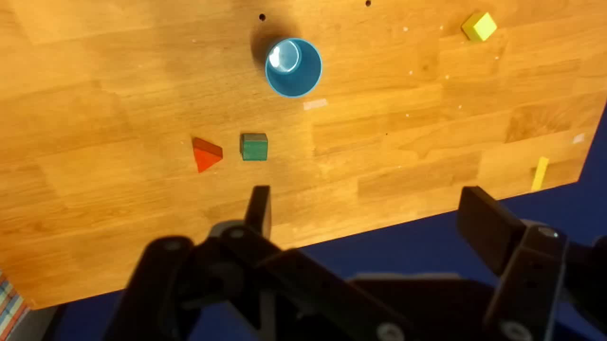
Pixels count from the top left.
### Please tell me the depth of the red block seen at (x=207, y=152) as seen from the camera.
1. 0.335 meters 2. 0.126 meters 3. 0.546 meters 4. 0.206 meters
3

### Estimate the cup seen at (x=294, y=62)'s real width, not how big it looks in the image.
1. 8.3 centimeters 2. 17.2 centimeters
1

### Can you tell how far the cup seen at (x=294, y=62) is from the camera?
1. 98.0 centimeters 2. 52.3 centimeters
2

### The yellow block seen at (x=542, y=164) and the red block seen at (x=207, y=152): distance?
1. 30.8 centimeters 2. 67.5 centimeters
2

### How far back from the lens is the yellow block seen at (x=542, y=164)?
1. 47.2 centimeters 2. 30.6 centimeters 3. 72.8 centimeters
3

